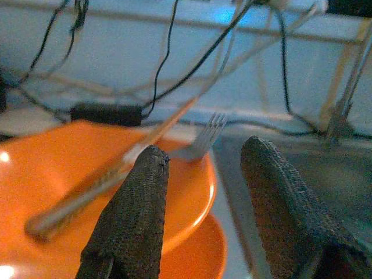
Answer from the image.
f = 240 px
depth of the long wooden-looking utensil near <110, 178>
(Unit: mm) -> 213
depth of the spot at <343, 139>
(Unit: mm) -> 514
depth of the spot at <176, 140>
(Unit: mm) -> 257
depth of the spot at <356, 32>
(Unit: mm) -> 432
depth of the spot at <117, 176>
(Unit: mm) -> 217
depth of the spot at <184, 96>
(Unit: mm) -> 495
